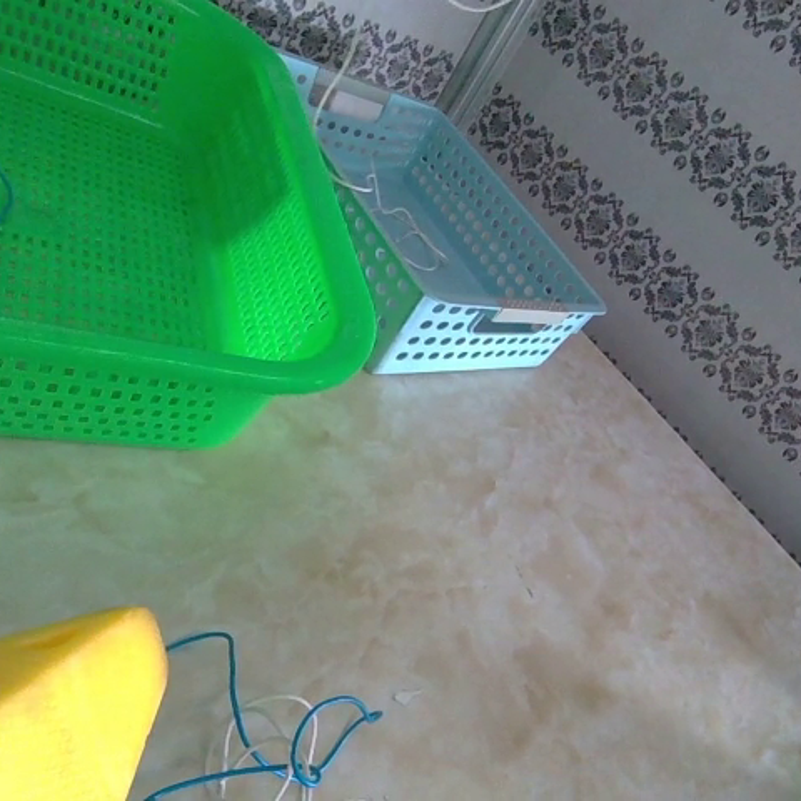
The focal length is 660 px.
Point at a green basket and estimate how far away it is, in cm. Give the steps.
Position in the image: (167, 279)
Opposite edges: (2, 223), (344, 223)
Span in the image = 344 - 2 = 342 px
True span ≈ 18.5 cm
Depth = focal length × true span / span in the image = 660 × 18.5 / 342 = 35.7 cm
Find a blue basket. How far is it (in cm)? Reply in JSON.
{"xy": [501, 299], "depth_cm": 43.9}
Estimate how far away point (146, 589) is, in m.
0.270
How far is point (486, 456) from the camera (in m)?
0.460
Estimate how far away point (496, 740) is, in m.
0.315
